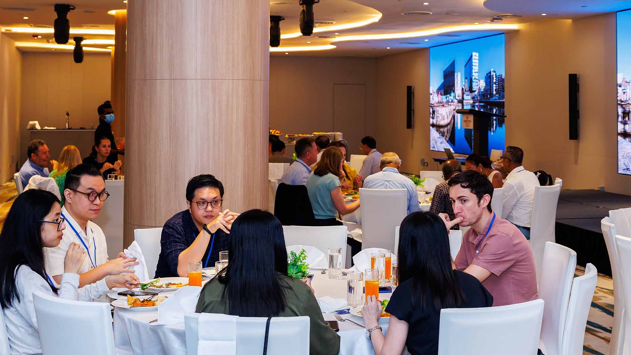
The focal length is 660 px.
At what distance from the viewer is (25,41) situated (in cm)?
1618

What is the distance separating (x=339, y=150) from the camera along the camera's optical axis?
618 cm

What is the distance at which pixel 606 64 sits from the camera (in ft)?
31.3

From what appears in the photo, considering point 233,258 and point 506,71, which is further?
point 506,71

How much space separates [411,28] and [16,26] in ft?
26.4

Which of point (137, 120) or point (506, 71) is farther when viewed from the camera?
point (506, 71)

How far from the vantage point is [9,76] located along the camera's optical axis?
15686 millimetres

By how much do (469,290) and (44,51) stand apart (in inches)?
716

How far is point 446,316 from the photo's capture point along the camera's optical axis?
2222mm

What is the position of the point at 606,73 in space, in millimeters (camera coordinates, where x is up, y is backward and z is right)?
(1501, -9543, 4201)

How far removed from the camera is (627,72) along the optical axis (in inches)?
356

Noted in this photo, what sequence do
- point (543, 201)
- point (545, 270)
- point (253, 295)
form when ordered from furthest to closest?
point (543, 201) > point (545, 270) > point (253, 295)

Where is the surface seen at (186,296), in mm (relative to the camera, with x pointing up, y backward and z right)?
(-483, -2705, -526)

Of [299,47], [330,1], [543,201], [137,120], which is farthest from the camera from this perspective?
[299,47]

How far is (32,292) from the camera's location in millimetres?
2554

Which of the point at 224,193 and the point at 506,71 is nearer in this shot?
the point at 224,193

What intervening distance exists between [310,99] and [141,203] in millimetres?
14565

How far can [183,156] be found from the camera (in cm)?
459

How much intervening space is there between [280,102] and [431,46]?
515 centimetres

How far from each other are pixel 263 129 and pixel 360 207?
172cm

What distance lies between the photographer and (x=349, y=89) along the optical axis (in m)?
19.2

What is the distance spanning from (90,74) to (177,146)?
1526 cm

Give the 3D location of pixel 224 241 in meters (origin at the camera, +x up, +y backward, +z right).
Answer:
(-0.35, -3.67, -0.50)
